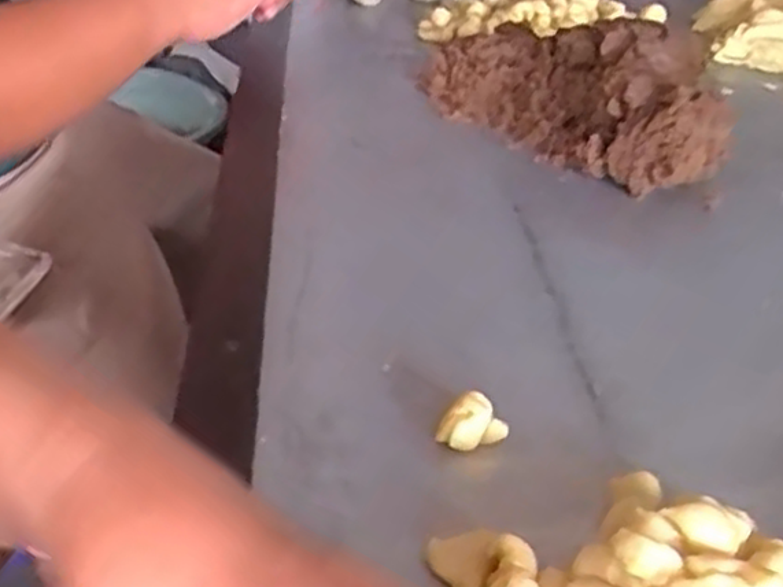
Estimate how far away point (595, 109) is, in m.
0.646
